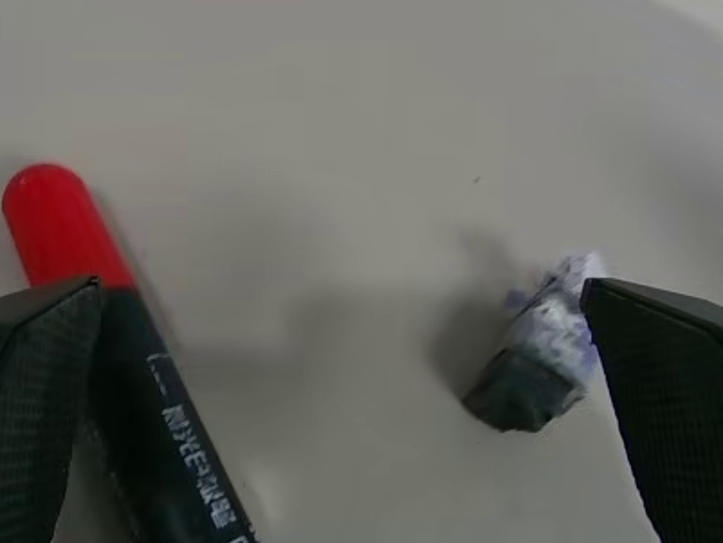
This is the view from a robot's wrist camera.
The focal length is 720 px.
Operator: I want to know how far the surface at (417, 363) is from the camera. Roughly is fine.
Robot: 13 cm
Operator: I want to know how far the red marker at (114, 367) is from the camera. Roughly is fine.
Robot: 10 cm
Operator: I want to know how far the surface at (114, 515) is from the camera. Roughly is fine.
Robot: 11 cm
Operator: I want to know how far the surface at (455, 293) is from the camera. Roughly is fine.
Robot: 14 cm
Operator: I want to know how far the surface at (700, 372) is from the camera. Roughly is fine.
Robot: 8 cm
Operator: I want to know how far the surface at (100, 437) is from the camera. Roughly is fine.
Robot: 10 cm
